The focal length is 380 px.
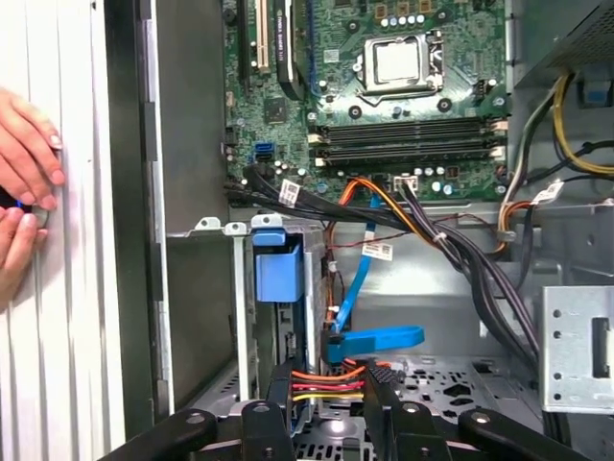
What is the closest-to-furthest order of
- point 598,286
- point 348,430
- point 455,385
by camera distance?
point 598,286, point 348,430, point 455,385

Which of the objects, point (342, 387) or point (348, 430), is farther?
point (348, 430)

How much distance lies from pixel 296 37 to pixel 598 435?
30.6 centimetres

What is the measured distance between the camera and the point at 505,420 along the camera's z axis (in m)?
0.105

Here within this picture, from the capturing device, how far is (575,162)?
278 millimetres

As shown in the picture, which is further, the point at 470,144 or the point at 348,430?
the point at 470,144

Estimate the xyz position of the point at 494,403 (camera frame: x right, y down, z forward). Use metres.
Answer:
(0.132, 0.117, 0.262)

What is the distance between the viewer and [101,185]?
0.410 m

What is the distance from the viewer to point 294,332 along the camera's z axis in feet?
0.709

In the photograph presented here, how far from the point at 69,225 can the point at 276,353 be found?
0.328m

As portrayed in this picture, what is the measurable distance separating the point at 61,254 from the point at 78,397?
0.160 metres

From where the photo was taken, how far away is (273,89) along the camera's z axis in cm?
35.1

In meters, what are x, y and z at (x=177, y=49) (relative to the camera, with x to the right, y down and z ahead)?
(-0.090, -0.132, 0.266)

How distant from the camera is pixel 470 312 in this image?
0.344 metres

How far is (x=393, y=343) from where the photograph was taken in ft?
0.610

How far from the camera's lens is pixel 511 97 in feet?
1.062

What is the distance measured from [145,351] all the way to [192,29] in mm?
240

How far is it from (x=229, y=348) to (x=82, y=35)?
1.216ft

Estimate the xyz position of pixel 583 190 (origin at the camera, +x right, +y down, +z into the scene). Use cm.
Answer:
(23.3, -3.8, 31.5)

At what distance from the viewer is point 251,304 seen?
219 mm

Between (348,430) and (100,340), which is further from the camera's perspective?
(100,340)

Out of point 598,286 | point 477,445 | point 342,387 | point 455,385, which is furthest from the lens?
point 455,385

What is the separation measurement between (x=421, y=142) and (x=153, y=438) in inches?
11.78
